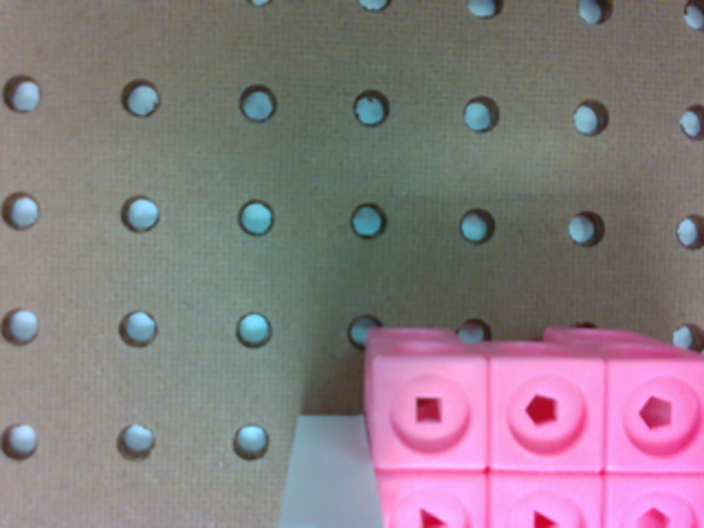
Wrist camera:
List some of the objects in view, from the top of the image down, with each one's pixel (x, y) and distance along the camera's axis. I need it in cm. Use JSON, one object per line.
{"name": "white plastic part", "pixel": [25, 97], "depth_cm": 15.0}
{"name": "white plastic part", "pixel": [141, 100], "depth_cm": 15.1}
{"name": "white plastic part", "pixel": [258, 106], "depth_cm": 15.3}
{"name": "white plastic part", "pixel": [586, 119], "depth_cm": 15.8}
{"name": "white plastic part", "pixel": [25, 212], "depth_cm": 15.0}
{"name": "white plastic part", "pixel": [144, 214], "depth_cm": 15.1}
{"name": "white plastic part", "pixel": [256, 218], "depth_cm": 15.3}
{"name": "white plastic part", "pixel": [581, 229], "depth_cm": 15.9}
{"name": "white plastic part", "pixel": [23, 326], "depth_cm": 15.0}
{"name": "white plastic part", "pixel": [139, 326], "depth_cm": 15.2}
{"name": "white plastic part", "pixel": [254, 331], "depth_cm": 15.4}

